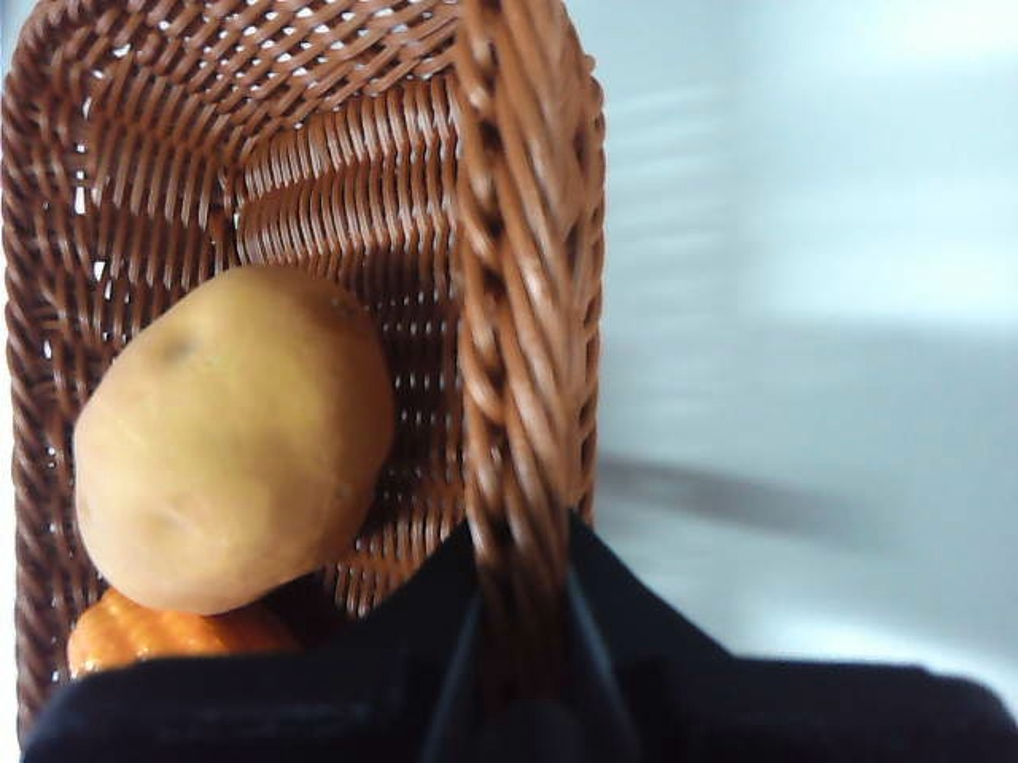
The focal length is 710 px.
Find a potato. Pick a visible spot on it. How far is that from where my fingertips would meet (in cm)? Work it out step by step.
Where the fingertips would meet: at (521, 517), depth: about 13.4 cm
Potato: at (231, 437), depth: about 16.5 cm
Ahead = object depth - fingertip depth = 16.5 - 13.4 = 3.1 cm
Right of the fingertips: about -6.6 cm
Down from the fingertips: about -1.2 cm
Straight-line distance = sqrt(ahead^2 + right^2 + down^2) = sqrt(3.1^2 + (-6.6)^2 + (-1.2)^2) = 7.4 cm
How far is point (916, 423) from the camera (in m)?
0.169
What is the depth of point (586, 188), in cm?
13.3
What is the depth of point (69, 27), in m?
0.214
